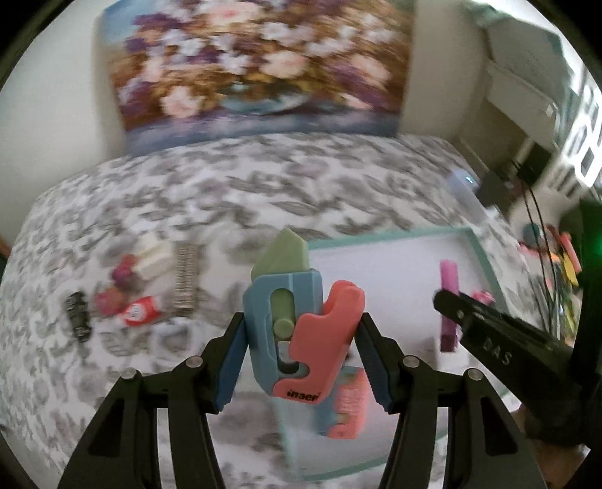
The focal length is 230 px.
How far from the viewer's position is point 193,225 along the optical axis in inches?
11.22

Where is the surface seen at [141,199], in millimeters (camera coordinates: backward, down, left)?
(-314, -99, 266)

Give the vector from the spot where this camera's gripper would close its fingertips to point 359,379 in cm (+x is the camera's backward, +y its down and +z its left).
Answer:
(-4.9, 7.1, -5.2)

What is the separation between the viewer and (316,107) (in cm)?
37.1

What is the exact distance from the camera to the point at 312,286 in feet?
0.343

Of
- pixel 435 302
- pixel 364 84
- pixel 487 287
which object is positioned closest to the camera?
pixel 435 302

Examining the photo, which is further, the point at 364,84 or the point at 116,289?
the point at 364,84

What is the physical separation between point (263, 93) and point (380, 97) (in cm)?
22.6

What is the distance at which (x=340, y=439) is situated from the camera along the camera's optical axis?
0.166 m

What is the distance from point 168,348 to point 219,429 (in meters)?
0.100

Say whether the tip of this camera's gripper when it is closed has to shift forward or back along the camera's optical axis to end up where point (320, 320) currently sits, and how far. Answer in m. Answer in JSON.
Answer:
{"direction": "back", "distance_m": 0.028}

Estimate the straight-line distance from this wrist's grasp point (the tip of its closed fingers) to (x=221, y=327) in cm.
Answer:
12.8

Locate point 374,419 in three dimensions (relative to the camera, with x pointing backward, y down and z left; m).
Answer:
(-0.176, 0.155, -0.072)

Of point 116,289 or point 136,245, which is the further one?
point 136,245

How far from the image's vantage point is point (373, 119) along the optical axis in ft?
1.287

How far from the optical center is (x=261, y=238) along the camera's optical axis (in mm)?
278

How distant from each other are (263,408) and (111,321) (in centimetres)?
21.4

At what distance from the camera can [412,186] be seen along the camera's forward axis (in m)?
0.343

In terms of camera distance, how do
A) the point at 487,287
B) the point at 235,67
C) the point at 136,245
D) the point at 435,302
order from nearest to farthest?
the point at 435,302, the point at 487,287, the point at 136,245, the point at 235,67

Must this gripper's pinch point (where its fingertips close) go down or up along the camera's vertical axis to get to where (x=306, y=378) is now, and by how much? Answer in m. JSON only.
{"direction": "down", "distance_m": 0.025}

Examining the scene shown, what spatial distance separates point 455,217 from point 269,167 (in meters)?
0.317

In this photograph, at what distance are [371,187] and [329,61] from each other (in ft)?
0.822

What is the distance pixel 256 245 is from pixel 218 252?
0.152 feet

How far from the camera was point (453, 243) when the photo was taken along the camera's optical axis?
282 mm

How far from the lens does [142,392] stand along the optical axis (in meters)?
0.058

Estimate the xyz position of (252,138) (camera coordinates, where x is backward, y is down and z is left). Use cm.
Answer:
(-39.6, -23.0, 9.1)
